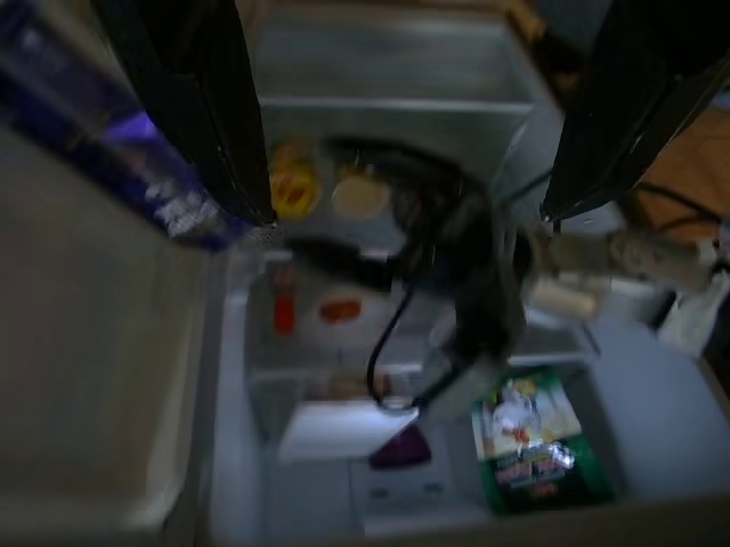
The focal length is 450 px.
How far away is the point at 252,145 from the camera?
8.8 cm

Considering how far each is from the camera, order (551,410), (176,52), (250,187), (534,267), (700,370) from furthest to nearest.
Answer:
(551,410) → (700,370) → (534,267) → (250,187) → (176,52)

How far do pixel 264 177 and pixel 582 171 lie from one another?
0.064 metres

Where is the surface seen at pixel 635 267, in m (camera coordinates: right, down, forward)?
(0.172, -0.009, 0.285)

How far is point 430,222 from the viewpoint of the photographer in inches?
10.04

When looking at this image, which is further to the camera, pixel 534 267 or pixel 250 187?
pixel 534 267

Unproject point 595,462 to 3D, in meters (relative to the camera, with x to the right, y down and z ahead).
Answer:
(0.263, 0.206, 0.509)

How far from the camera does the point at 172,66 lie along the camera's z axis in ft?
0.209

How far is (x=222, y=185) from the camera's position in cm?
8.4

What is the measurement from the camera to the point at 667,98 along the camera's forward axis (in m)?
0.070

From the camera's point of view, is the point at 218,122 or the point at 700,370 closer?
the point at 218,122

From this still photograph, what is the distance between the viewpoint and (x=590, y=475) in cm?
50.2

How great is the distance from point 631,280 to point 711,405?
0.185 meters

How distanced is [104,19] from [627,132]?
0.084 m

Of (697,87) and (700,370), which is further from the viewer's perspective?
(700,370)

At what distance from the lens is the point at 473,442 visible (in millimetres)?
592

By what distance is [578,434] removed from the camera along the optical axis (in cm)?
52.5

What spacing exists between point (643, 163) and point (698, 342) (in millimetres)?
279

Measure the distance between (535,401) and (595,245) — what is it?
31.0 cm

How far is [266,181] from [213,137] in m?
0.024

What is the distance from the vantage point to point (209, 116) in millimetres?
72

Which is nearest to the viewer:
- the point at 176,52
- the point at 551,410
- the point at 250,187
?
the point at 176,52

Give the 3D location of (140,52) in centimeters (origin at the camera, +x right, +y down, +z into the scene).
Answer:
(-3.2, -3.2, 6.3)
